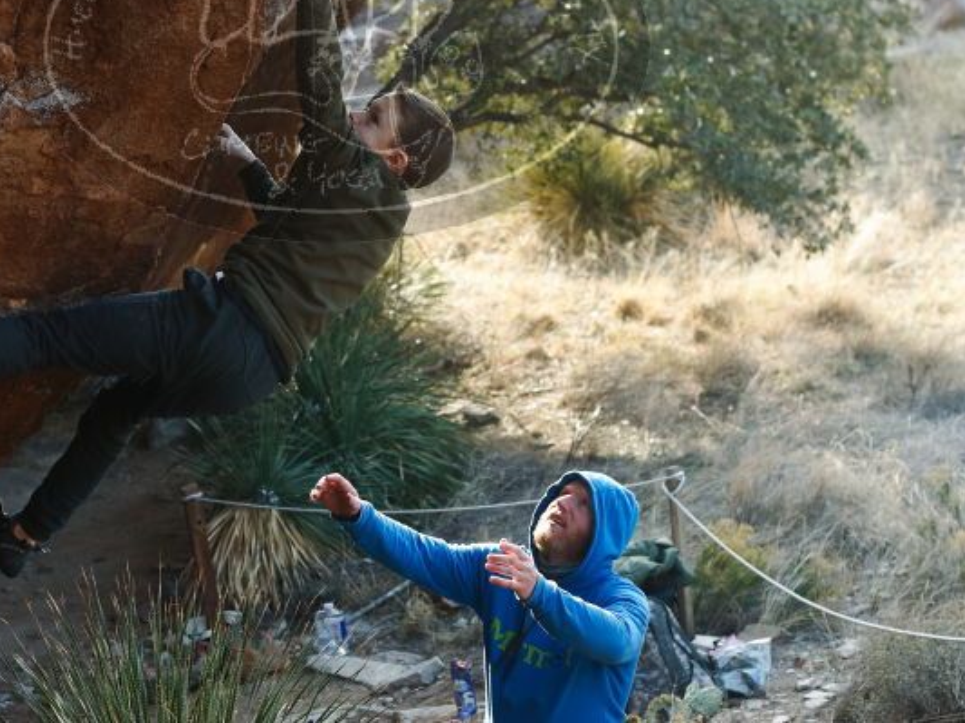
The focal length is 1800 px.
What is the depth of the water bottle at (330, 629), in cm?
816.4
